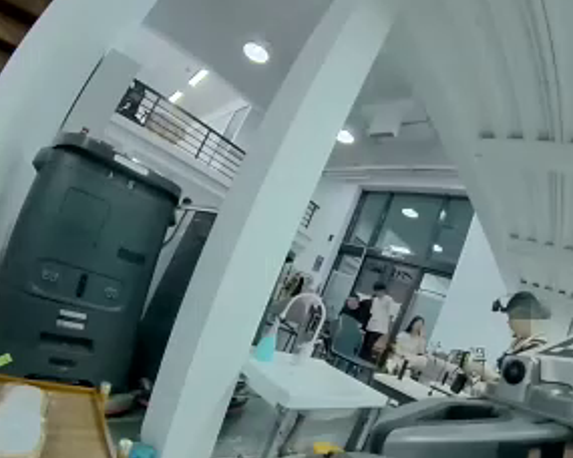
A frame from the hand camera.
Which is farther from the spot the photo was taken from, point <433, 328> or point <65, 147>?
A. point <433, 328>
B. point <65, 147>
A
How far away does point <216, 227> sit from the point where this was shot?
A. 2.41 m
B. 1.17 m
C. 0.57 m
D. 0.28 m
B
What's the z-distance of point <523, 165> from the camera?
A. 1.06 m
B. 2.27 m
B
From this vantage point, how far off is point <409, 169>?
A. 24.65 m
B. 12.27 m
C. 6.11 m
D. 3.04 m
C
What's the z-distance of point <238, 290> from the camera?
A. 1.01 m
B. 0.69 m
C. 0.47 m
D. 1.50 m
A
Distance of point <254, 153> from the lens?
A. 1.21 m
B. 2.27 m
A
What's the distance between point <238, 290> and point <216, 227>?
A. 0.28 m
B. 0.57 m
A
